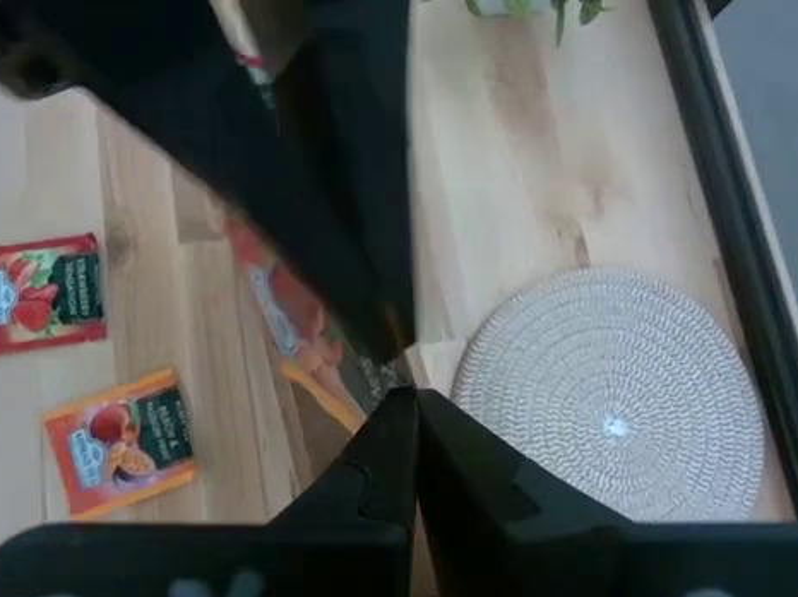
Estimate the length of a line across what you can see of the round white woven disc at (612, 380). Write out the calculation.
True span ≈ 19.1 cm
Edge pixels: (497, 311), (761, 470)
Span in pixels = √((761 - 497)² + (470 - 311)²) = 308 px
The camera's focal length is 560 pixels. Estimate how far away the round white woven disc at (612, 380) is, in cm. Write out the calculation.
Depth = focal length · true span / span in pixels = 560 · 19.1 / 308 = 34.7 cm
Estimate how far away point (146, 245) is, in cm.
34.1
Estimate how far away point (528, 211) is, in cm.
37.0
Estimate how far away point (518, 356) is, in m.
0.343
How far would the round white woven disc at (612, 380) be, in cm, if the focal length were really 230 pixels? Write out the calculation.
Depth = focal length · true span / span in pixels = 230 · 19.1 / 308 = 14.3 cm
